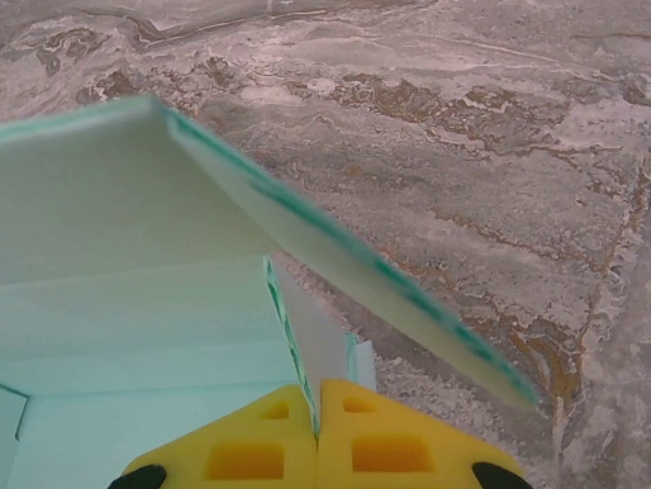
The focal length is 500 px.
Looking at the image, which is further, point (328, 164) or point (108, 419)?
point (328, 164)

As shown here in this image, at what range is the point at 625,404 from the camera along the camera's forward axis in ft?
0.583

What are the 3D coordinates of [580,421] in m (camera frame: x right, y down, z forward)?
(0.089, 0.062, 0.177)

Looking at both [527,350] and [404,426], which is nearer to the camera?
[404,426]

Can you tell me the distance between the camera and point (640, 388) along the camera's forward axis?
0.179m

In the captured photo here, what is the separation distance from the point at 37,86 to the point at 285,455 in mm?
343

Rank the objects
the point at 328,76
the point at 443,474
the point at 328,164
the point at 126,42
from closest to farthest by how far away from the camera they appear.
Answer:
1. the point at 443,474
2. the point at 328,164
3. the point at 328,76
4. the point at 126,42

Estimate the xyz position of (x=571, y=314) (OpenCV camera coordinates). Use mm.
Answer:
(96, 27, 196)

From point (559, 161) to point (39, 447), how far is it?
25.4 cm

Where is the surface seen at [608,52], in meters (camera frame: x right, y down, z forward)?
(0.150, -0.102, 0.260)

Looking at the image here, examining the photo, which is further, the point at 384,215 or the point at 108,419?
the point at 384,215

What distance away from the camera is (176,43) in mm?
322

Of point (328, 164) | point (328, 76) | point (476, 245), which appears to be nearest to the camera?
point (476, 245)

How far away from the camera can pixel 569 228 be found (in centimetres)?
21.4

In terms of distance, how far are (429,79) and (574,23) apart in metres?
0.089

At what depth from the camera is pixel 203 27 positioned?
326mm

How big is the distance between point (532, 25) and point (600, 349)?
188 mm

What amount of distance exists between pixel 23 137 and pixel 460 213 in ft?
0.630

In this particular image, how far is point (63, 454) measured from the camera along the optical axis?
190 millimetres

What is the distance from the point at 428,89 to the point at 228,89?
0.117 metres

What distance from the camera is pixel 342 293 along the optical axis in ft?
0.705

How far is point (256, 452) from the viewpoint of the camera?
0.073 meters

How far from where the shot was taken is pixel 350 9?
31.1 cm
